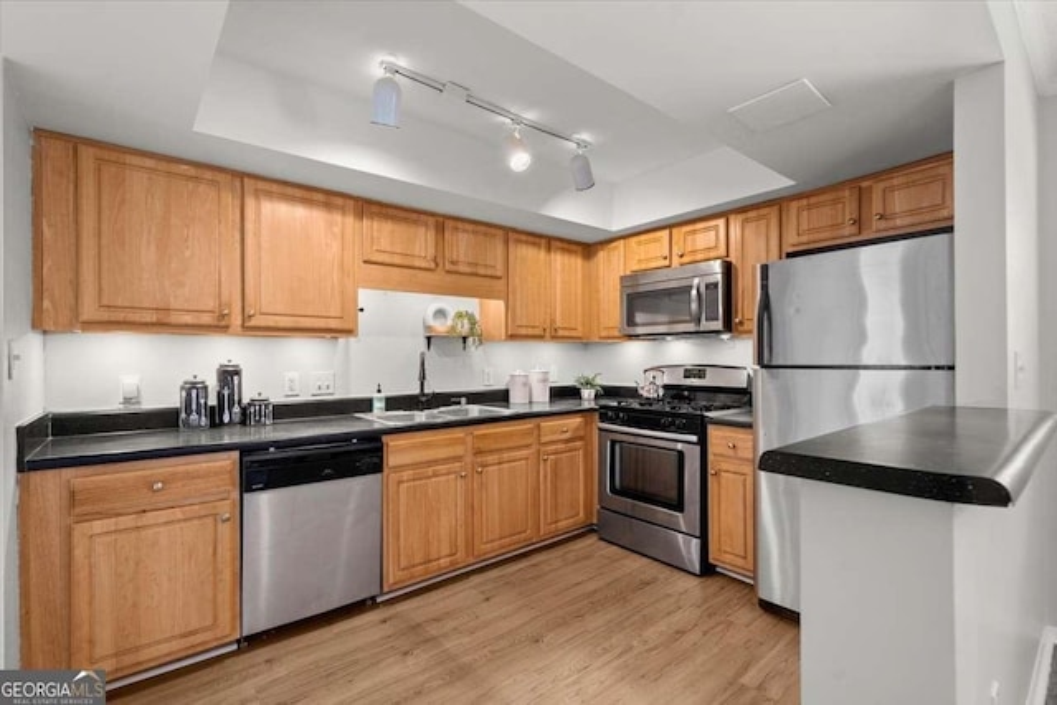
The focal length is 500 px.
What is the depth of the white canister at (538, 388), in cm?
394.3
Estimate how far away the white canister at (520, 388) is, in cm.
388.9
